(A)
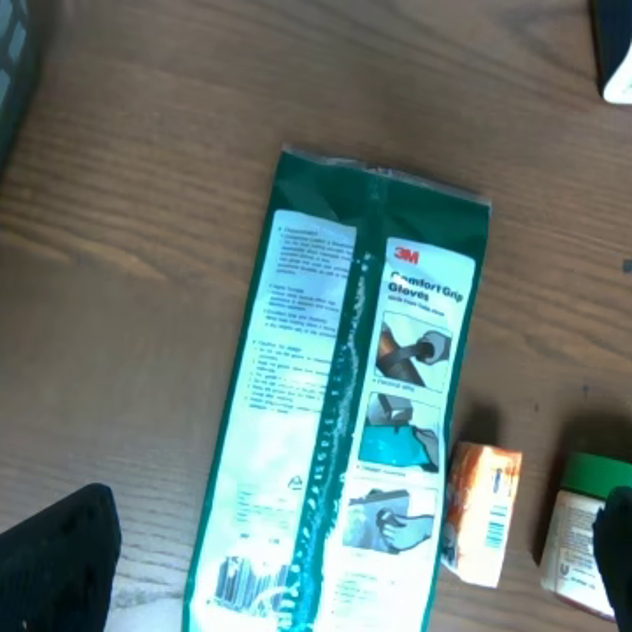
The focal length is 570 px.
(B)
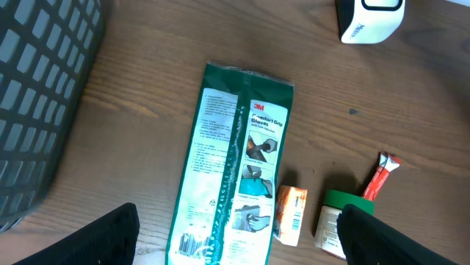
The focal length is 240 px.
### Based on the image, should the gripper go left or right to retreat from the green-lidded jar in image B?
Left.

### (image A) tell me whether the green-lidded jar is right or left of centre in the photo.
Right.

